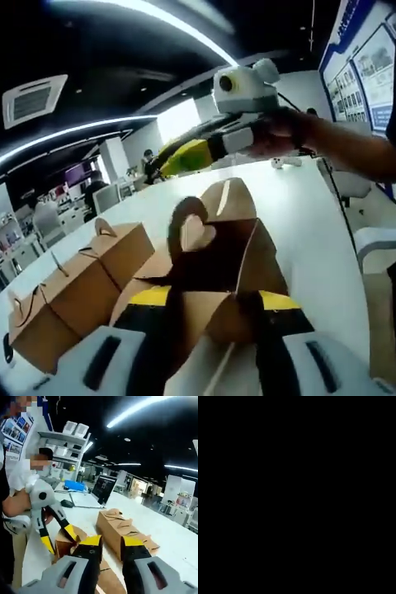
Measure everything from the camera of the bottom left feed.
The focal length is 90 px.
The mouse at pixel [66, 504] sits 21.2 in from the camera.
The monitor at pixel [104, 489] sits 30.2 in from the camera.
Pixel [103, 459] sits 207.7 in from the camera.
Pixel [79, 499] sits 28.2 in from the camera.
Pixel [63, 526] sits 8.0 in from the camera.
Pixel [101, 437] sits 126.3 in from the camera.
